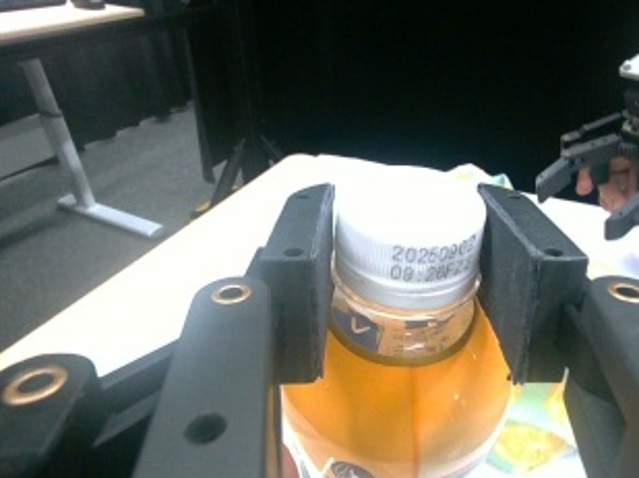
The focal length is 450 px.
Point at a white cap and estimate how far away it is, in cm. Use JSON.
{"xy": [410, 214], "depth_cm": 9.6}
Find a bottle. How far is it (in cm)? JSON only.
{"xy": [396, 419], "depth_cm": 9.8}
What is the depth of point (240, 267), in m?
0.462
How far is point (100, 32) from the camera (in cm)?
105.4
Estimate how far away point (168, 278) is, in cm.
44.7
